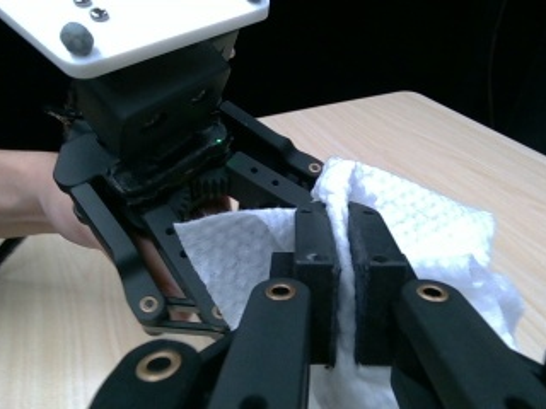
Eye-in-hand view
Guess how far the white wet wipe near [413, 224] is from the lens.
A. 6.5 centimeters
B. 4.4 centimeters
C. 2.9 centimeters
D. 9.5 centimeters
D.
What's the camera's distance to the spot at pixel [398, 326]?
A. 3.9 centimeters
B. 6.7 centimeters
B.
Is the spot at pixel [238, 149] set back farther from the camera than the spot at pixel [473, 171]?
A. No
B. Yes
A.
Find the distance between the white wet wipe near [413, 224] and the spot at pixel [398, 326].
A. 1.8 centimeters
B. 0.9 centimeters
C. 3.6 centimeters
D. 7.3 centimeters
C.
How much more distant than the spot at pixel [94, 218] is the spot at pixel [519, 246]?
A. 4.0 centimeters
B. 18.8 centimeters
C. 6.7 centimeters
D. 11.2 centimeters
B.
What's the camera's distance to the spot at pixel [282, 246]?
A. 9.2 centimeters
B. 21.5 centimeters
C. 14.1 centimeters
A.
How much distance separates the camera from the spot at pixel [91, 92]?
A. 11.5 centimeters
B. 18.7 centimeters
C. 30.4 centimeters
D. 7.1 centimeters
A.
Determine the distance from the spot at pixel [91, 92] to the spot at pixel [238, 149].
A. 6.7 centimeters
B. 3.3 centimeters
A.
